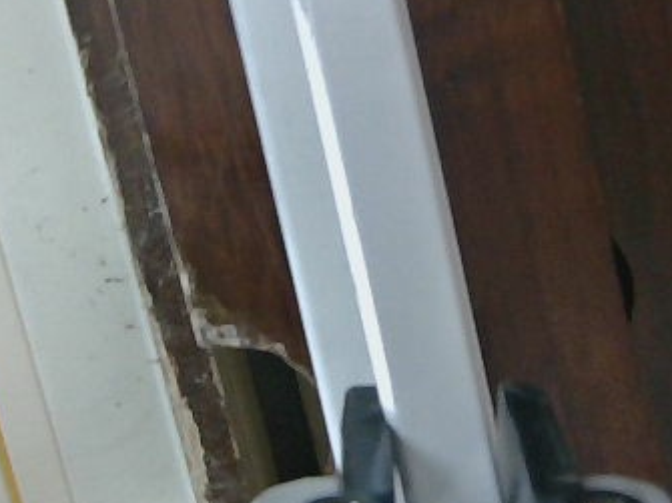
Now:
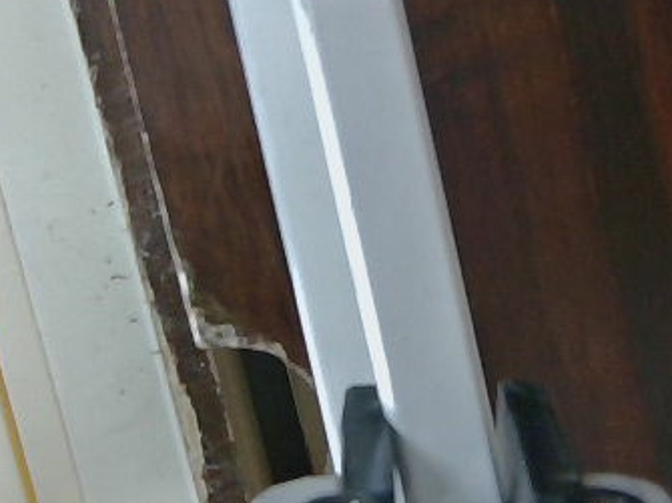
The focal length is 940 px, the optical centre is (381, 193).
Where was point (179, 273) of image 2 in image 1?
[180, 274]
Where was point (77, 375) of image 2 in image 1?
[69, 386]
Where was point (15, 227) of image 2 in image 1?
[0, 225]
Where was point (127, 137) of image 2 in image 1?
[121, 128]
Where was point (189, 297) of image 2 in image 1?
[190, 298]
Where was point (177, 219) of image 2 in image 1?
[178, 219]
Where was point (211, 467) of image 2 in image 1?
[215, 486]
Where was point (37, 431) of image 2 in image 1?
[26, 446]
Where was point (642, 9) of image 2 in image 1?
out of view
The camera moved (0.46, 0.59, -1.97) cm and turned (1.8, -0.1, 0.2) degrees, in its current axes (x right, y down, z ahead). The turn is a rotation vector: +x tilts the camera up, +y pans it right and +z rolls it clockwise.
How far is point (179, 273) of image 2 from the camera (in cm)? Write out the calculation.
Same point in image 1: (180, 274)
Lens distortion: small
With the camera's turn undone = (180, 274) rotated by (-1.8, 0.1, -0.2) degrees = (181, 305)
Parallax in y = 305 - 273 = 32 px
Pixels from centre = 305 - 193 = 112 px
Depth = (focal length * move down - pixels from centre * move ahead) / parallax = (940 * 0.59 - 112 * (-1.97)) / 32 = (554.6 - (-220.64)) / 32 = 775.24 / 32 = 24.2 cm
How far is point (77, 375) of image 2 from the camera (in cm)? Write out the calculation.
Same point in image 1: (69, 386)
Lens distortion: small
With the camera's turn undone = (69, 386) rotated by (-1.8, 0.1, -0.2) degrees = (69, 418)
Parallax in y = 418 - 375 = 43 px
Pixels from centre = 418 - 193 = 225 px
Depth = (focal length * move down - pixels from centre * move ahead) / parallax = (940 * 0.59 - 225 * (-1.97)) / 43 = (554.6 - (-443.25)) / 43 = 997.85 / 43 = 23.2 cm
